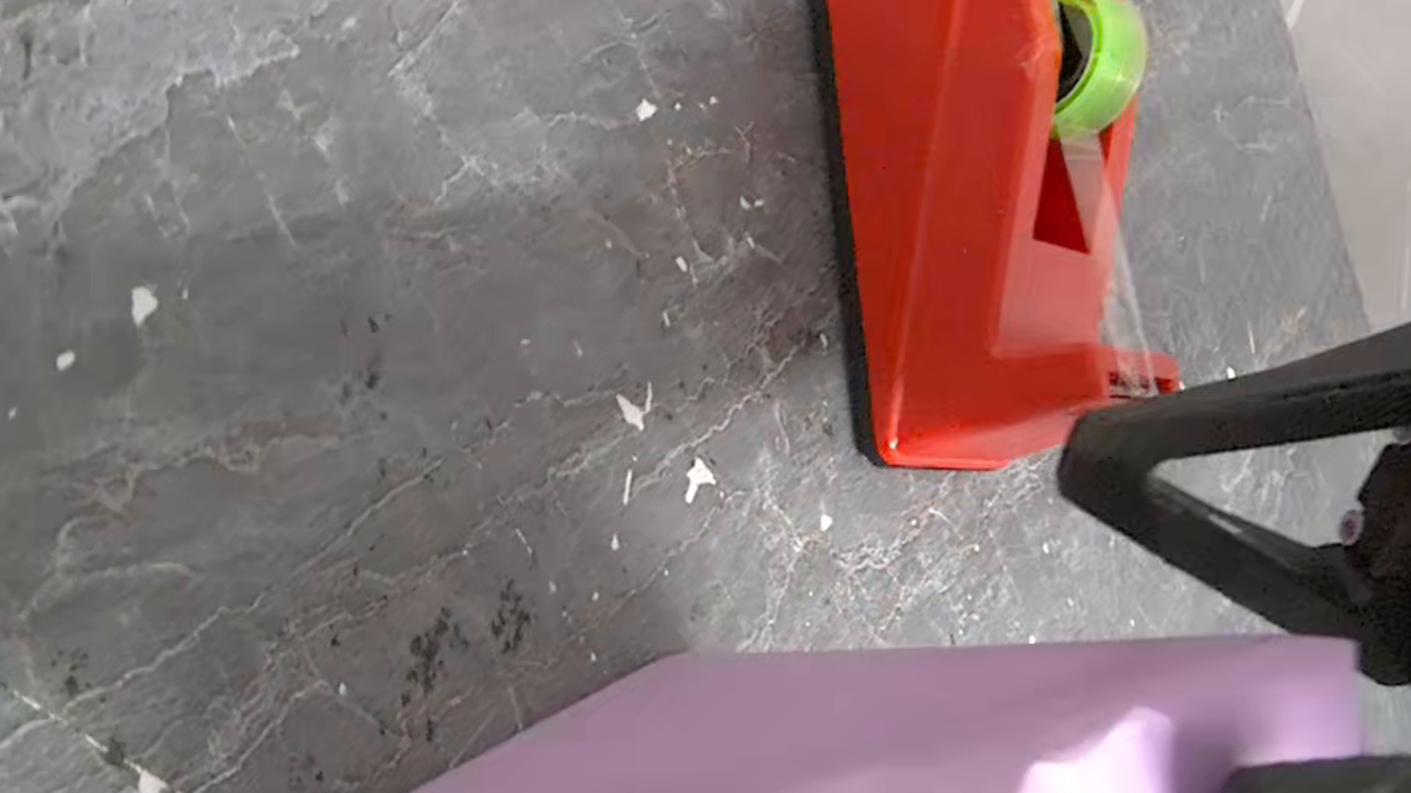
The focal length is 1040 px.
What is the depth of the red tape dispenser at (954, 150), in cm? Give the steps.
True size ≈ 7.9 cm
Opposite edges: (834, 163), (1132, 132)
Size in the image = √((1132 − 834)² + (163 − 132)²) = 300 px
Distance = focal length × true size ÷ size in the image = 1040 × 7.9 ÷ 300 = 27.4 cm
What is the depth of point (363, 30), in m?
0.224
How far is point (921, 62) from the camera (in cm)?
28.2
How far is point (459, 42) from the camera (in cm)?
23.9
